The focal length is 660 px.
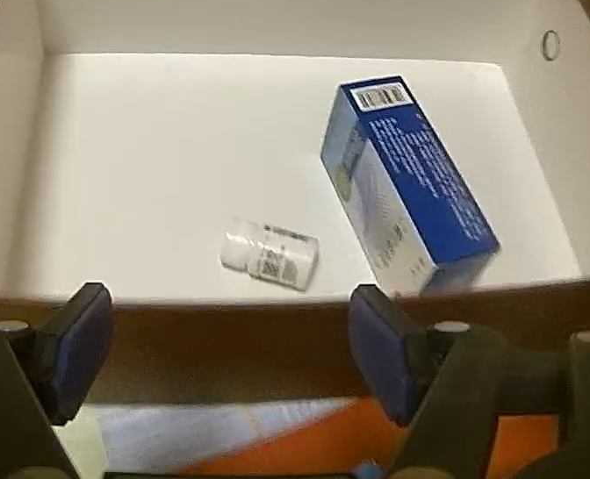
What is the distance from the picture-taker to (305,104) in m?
0.422

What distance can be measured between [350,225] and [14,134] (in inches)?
7.76

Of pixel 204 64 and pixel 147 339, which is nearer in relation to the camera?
pixel 147 339

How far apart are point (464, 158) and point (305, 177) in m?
0.110

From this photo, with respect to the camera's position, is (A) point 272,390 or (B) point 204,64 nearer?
(A) point 272,390

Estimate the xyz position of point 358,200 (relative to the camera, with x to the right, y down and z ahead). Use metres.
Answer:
(0.035, -0.021, 0.356)

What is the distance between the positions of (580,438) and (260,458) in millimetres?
252

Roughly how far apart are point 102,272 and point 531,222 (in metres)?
0.262

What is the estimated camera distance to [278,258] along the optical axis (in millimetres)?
332

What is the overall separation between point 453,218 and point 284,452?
139 mm

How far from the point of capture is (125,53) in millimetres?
419

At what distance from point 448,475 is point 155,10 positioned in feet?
1.248

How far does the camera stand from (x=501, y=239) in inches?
15.41

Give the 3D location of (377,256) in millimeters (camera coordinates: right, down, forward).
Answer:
(44, 10, 349)

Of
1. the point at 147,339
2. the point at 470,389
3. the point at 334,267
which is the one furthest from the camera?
the point at 334,267

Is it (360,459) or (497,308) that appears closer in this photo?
(497,308)

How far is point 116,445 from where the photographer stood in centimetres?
29.3

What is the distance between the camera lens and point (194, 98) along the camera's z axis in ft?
1.344

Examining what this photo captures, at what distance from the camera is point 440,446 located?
74 mm

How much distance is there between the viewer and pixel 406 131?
1.099 ft

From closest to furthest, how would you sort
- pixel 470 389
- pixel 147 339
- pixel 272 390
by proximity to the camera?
pixel 470 389 → pixel 147 339 → pixel 272 390

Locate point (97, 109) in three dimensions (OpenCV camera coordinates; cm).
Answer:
(-12.4, -8.1, 39.3)

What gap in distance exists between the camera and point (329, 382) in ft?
0.965
